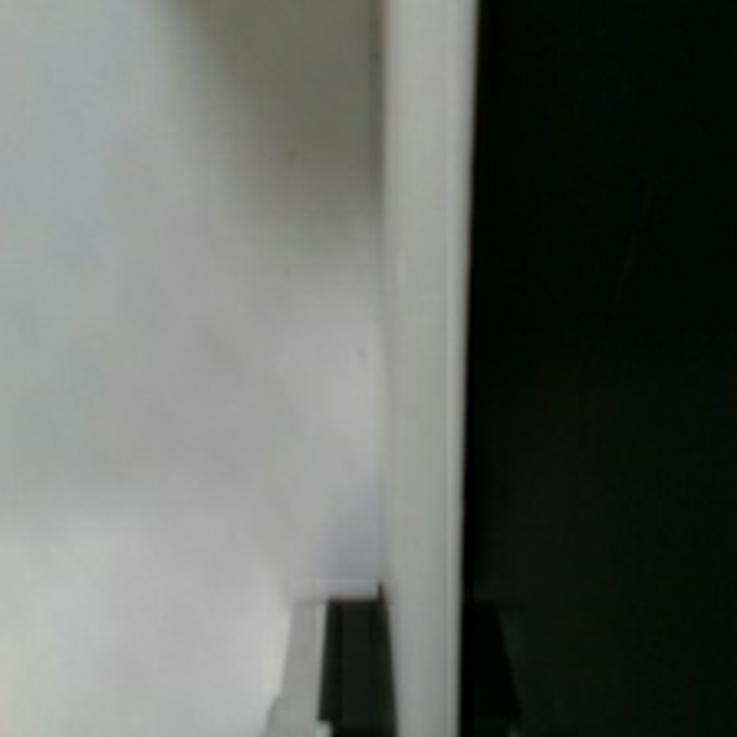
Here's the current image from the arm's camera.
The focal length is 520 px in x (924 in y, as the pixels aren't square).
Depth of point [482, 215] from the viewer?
The camera is 0.066 m from point [482, 215].
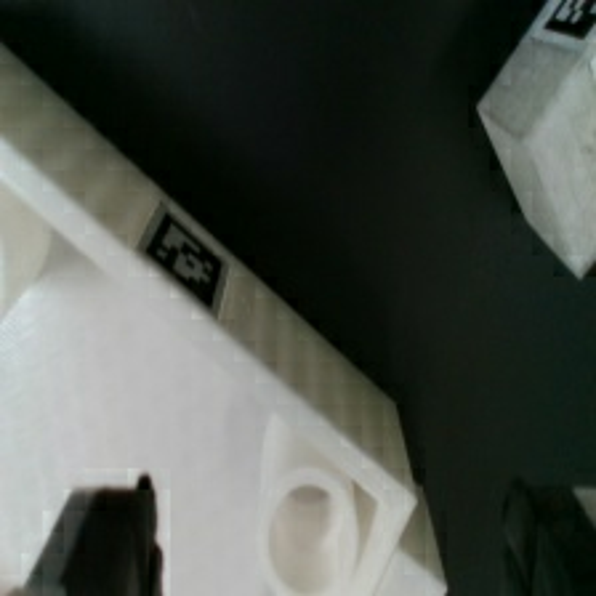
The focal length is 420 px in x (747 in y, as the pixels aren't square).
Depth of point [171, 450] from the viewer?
The camera is 0.160 m from point [171, 450].
